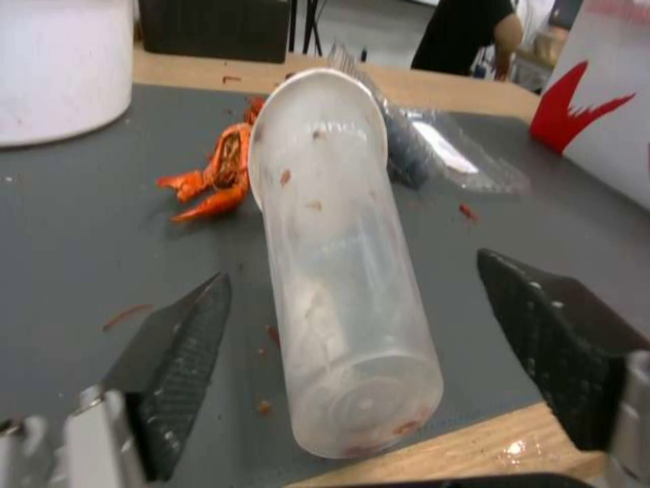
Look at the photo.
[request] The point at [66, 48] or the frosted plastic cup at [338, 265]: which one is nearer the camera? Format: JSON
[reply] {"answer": "frosted plastic cup at [338, 265]"}
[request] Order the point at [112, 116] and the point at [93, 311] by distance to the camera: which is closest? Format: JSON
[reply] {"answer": "point at [93, 311]"}
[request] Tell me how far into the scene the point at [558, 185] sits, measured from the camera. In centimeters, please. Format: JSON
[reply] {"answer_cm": 39.5}
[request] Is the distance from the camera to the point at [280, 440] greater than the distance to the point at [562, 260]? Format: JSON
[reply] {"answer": false}
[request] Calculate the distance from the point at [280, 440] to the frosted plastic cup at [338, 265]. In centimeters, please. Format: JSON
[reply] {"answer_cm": 6.0}
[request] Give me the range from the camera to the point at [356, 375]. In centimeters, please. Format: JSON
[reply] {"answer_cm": 9.9}
